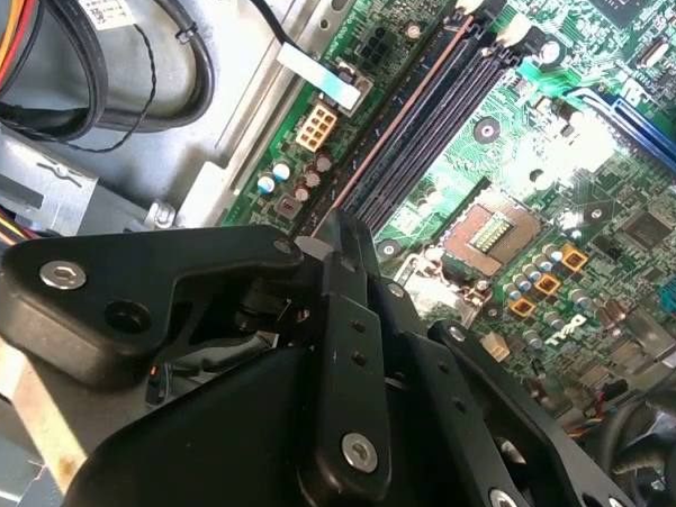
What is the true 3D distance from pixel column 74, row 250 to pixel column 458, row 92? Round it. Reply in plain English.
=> The real-world distance between pixel column 74, row 250 and pixel column 458, row 92 is approximately 6 inches.
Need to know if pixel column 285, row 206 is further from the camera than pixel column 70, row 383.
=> yes
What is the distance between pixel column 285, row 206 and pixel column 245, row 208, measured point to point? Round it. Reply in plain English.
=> The real-world distance between pixel column 285, row 206 and pixel column 245, row 208 is approximately 1 inch.
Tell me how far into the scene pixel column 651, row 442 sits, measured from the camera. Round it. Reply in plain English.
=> Looking through the camera, pixel column 651, row 442 is about 8 inches away.
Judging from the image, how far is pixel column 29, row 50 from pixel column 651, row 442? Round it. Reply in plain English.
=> A straight line from pixel column 29, row 50 to pixel column 651, row 442 would be 12 inches long.
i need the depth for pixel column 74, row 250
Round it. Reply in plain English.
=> Pixel column 74, row 250 appears at a camera distance of 3 inches.
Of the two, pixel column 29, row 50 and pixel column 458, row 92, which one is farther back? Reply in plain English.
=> When pixel column 29, row 50 and pixel column 458, row 92 are compared by camera distance, the farther is pixel column 458, row 92.
